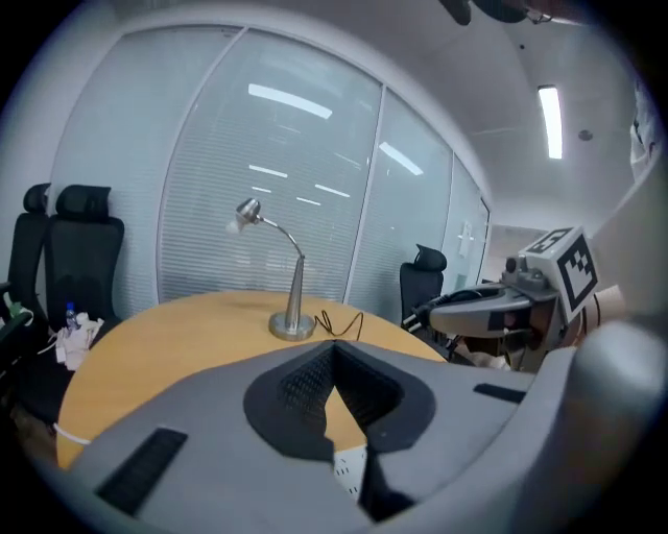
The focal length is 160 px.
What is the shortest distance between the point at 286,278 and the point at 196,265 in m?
0.460

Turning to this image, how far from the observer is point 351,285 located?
1.007 metres

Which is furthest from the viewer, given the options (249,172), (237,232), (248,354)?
(249,172)

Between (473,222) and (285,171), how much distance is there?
2474 millimetres

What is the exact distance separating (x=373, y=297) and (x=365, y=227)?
1.668 ft

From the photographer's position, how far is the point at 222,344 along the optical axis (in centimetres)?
32.8

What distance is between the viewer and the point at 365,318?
68.9 centimetres

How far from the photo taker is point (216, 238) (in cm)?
63.7

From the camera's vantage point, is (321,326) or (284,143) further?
(284,143)

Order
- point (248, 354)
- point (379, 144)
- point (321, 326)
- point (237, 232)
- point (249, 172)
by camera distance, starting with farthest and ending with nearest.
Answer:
point (379, 144) → point (249, 172) → point (321, 326) → point (237, 232) → point (248, 354)

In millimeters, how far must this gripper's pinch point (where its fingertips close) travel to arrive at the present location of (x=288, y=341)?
379

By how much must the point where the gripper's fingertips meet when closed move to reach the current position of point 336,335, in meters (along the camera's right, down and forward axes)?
(0.005, 0.187, 0.397)

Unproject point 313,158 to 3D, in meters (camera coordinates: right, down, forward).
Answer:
(-0.102, -0.571, 0.742)

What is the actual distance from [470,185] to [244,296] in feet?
8.864

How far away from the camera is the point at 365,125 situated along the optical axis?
0.813 metres

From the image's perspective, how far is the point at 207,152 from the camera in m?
0.520

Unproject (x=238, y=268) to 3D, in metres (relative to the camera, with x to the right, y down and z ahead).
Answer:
(-0.466, 0.019, 0.710)

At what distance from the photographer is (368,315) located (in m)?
0.732

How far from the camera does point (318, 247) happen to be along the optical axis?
2.847ft

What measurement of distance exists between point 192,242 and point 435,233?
71.30 inches

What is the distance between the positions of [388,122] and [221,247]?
135.4 centimetres

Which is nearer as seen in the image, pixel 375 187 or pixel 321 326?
pixel 321 326

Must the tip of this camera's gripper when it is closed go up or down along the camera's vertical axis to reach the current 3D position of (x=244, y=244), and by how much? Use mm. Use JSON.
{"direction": "up", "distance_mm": 152}

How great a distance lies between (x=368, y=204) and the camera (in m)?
0.945

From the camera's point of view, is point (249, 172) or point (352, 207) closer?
point (249, 172)

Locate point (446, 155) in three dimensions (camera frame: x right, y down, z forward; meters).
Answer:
(1.183, -1.140, 1.234)

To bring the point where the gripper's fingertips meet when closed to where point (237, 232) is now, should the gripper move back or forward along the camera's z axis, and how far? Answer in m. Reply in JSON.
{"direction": "forward", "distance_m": 0.268}
